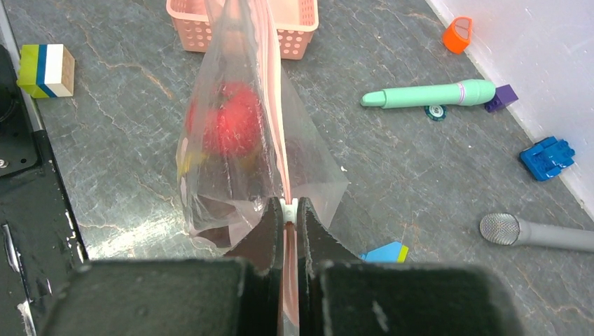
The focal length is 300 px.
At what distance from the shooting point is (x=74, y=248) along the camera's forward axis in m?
0.360

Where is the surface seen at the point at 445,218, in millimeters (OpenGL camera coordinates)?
(226, -75, -456)

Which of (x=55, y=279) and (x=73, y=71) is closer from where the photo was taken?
(x=55, y=279)

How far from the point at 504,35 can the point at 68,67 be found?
0.705 m

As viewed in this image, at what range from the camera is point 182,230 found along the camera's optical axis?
0.388 m

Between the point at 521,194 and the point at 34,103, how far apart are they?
0.744 meters

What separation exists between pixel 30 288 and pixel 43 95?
0.818 feet

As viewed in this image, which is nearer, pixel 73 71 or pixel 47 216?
pixel 47 216

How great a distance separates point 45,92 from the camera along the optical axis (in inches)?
15.90

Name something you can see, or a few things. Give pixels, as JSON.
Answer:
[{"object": "bag", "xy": [231, 150]}]

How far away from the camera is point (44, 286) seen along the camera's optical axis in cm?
34.1

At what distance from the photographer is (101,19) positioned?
1.545 feet

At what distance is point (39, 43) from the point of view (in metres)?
0.441

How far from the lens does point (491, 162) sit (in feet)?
1.657

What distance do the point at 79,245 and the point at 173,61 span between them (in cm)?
28.9

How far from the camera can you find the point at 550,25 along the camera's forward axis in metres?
0.473

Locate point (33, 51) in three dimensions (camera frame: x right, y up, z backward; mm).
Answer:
(-351, 158, -402)

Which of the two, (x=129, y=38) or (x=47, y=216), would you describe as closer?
(x=47, y=216)
